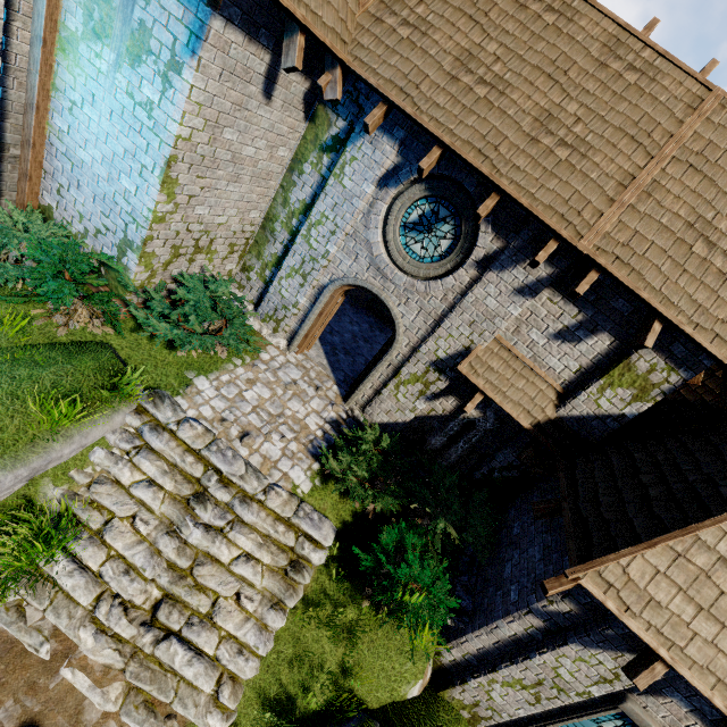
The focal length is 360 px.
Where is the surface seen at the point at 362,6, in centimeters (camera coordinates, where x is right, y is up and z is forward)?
(-1, 658, 670)

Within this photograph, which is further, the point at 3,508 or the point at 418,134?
the point at 418,134

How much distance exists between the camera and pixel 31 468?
203 inches

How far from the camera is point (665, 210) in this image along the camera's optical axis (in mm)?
6137

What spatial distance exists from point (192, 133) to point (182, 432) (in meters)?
5.09

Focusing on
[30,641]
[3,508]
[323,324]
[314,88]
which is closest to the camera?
[30,641]

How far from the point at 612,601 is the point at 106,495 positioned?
7.68 m

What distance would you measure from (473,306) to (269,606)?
6659 mm

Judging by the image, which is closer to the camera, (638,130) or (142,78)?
(142,78)

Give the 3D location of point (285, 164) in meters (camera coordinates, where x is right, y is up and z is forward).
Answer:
(-1.75, 4.48, 8.17)

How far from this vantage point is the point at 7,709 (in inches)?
185

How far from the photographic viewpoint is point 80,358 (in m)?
6.27

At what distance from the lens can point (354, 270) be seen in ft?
27.1

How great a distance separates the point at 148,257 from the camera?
6945 millimetres

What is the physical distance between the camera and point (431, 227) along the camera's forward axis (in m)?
7.58

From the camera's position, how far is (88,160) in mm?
6520

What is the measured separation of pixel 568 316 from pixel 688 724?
6458mm

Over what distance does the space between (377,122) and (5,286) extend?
286 inches

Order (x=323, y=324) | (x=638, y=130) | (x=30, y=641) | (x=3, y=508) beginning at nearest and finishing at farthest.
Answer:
(x=30, y=641), (x=3, y=508), (x=638, y=130), (x=323, y=324)

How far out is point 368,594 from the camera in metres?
6.52

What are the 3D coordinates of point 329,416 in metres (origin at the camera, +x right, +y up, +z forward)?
(-0.82, -1.29, 8.84)

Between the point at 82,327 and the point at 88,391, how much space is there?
1.59m

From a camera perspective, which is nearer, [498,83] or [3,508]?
[3,508]
